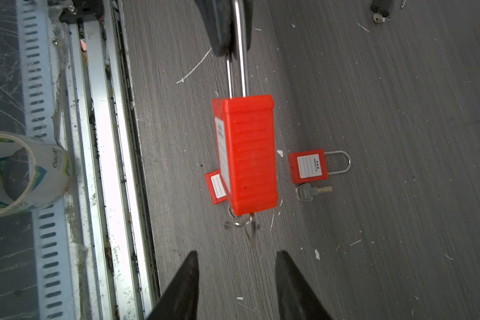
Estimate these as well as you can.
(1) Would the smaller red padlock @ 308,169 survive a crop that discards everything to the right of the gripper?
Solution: No
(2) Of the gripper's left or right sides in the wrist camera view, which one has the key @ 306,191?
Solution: Right
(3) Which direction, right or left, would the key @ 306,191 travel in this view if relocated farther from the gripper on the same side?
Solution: Right
